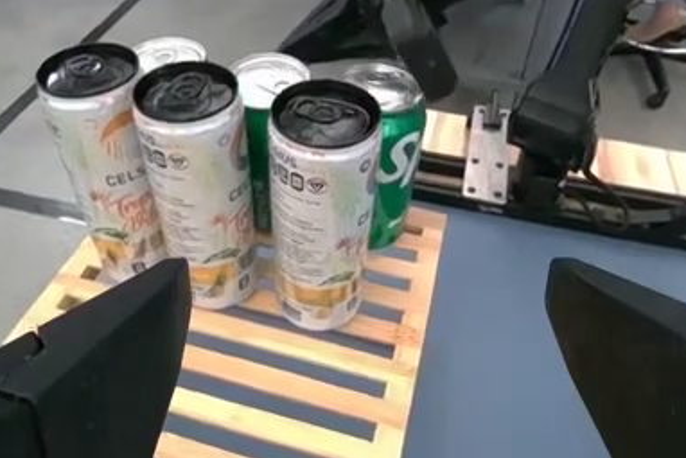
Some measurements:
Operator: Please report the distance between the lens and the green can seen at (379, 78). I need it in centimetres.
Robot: Close to 33.6cm.
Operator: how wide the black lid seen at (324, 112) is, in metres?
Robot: Just about 0.051m.
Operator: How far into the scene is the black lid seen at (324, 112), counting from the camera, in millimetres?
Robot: Depth: 286mm.
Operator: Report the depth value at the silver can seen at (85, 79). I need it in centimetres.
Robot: Depth: 30.5cm.
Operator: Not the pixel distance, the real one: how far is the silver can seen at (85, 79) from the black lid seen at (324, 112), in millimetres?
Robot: It's about 128mm.
